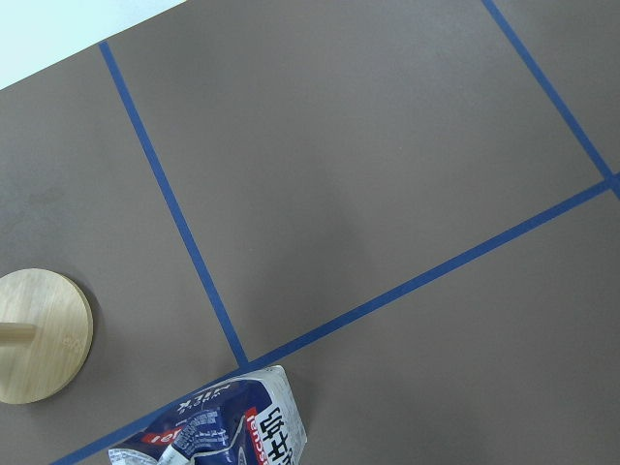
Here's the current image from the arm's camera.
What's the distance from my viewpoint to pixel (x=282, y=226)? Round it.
18 inches.
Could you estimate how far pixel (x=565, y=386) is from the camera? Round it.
16 inches.
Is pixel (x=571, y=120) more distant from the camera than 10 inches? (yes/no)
Yes.
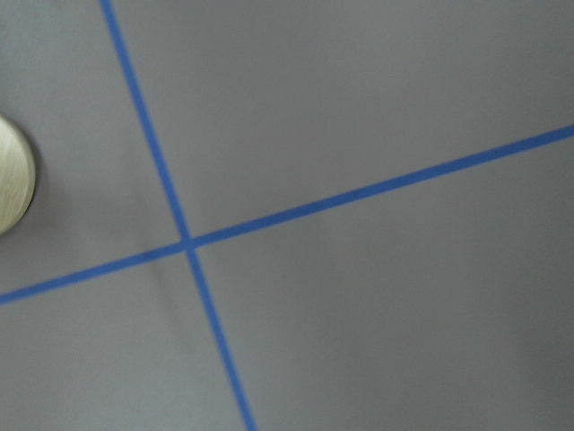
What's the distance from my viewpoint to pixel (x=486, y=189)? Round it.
15 inches.
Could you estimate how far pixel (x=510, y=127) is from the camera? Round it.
14 inches.
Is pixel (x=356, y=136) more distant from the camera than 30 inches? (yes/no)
No.
